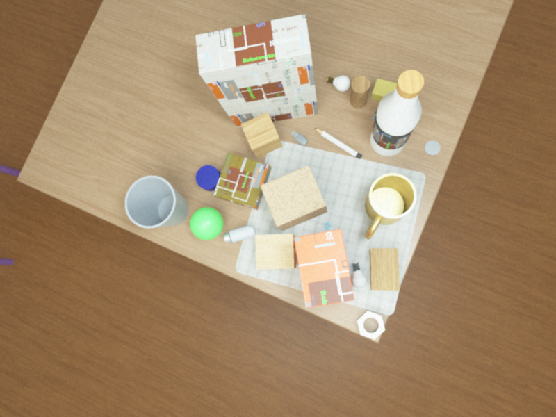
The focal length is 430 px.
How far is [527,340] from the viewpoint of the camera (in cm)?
151.9

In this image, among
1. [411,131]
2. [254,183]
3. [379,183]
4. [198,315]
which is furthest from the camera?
[198,315]

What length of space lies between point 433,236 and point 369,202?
3.536ft

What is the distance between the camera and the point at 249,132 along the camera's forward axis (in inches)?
28.29

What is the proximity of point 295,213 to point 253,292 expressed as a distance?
1.072 m

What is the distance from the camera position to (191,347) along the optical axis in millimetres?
1677

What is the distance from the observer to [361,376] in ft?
5.174

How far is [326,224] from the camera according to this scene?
73.0cm

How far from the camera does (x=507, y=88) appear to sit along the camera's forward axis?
1652mm

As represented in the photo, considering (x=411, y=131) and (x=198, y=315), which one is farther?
(x=198, y=315)

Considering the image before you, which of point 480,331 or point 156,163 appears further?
point 480,331

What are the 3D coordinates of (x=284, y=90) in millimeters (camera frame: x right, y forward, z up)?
(10, 643, 179)

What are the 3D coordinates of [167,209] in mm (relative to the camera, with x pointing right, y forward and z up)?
(-200, 768, -2)

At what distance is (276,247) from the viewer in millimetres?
700

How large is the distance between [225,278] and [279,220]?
1.088 m

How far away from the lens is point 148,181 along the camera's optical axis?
2.275 ft

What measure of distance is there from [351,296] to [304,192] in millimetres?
182
